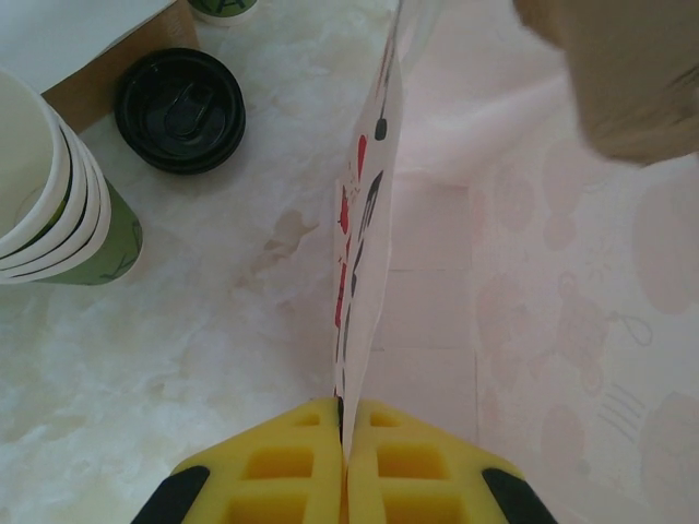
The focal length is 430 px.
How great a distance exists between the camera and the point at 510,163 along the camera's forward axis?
0.285m

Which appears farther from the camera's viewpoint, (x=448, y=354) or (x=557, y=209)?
(x=448, y=354)

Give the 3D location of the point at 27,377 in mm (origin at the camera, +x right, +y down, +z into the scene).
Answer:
(-218, 77, 295)

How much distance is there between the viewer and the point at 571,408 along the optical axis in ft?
0.729

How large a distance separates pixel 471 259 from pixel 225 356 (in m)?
0.200

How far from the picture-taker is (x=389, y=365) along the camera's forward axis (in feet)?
1.049

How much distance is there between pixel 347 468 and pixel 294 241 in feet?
0.913

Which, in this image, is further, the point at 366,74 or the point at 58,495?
the point at 366,74

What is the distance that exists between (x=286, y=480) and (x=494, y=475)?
0.100ft

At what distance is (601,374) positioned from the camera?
20.6cm

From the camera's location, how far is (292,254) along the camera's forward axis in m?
0.334

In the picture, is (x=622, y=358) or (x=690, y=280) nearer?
(x=690, y=280)

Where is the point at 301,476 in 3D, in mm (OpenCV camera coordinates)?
(-7, 36, 73)

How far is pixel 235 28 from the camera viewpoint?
1.184 ft

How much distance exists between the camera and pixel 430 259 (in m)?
0.333

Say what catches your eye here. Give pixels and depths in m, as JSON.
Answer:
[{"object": "takeout coffee", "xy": [181, 110], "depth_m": 0.323}, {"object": "pale marbled tabletop", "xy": [198, 359], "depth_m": 0.312}]

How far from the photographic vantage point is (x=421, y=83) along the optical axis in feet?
0.730

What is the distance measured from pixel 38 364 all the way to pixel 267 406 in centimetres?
16.2
